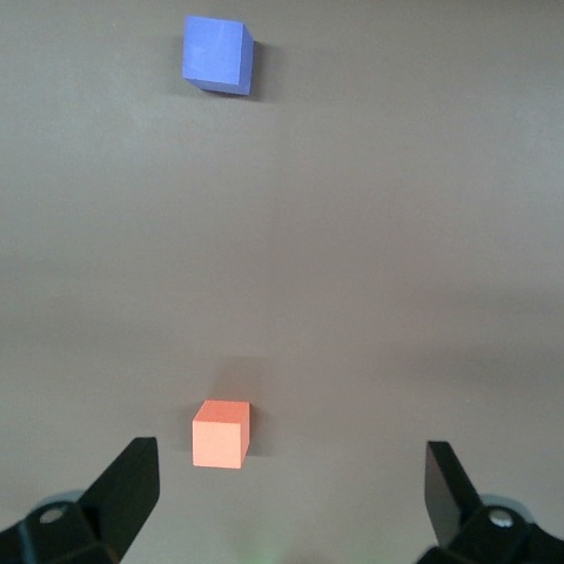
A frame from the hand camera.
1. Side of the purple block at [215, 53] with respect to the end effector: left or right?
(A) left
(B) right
A
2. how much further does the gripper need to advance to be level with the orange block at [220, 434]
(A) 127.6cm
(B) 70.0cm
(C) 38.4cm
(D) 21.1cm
C
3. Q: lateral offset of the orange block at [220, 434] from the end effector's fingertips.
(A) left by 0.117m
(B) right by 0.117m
A
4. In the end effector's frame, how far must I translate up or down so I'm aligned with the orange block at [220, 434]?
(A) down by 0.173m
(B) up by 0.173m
A
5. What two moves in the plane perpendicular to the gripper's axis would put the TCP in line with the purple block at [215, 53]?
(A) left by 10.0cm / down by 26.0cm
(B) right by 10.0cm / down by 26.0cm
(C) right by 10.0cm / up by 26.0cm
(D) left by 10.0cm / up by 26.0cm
D
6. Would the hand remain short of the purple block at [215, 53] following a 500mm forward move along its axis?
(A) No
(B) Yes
A
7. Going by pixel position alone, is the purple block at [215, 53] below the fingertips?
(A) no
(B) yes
A
